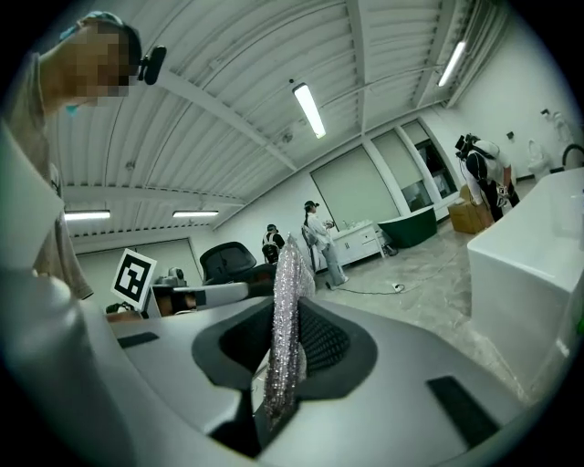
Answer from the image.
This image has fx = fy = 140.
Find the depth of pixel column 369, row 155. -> ~2.92 m.
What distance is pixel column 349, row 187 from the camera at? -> ~3.18 m.
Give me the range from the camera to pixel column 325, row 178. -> ~3.39 m.
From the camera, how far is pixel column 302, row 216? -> ~3.61 m.
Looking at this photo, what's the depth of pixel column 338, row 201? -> ~3.31 m.
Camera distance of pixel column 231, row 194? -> ~3.56 m.
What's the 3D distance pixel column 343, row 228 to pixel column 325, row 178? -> ~1.37 m.
